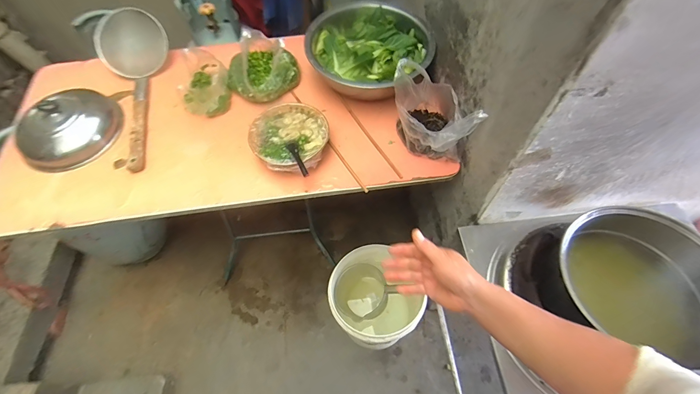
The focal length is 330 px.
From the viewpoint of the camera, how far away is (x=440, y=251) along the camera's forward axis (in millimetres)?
460

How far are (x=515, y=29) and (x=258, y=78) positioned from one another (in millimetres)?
668

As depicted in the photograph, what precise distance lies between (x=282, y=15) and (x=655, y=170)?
1160 mm

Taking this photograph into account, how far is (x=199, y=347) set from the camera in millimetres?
1265

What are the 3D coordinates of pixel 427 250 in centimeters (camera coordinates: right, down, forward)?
(11.0, 7.5, 46.4)

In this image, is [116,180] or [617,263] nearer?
[617,263]

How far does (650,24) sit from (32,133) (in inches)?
49.62

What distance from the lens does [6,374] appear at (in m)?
1.093

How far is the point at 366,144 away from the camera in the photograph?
33.84 inches

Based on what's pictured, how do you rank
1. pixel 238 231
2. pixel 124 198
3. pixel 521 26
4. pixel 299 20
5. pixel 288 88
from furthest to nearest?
pixel 238 231
pixel 299 20
pixel 288 88
pixel 124 198
pixel 521 26

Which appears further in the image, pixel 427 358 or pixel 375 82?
pixel 427 358

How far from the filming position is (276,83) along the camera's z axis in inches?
35.86

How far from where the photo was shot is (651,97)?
0.483m

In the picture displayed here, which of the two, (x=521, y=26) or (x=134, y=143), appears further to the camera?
(x=134, y=143)

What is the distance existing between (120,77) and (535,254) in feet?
3.902

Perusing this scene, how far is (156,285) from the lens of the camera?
4.706 feet

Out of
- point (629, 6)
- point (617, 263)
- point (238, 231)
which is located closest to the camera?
point (629, 6)

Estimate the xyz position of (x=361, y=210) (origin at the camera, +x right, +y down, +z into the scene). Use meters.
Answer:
(0.055, 0.064, 1.526)

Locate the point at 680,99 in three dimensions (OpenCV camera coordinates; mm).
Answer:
(500, -147, 501)

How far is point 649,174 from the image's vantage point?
25.77 inches

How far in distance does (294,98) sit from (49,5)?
1.239 metres

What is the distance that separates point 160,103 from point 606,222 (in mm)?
1118

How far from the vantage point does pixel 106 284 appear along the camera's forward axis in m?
1.406
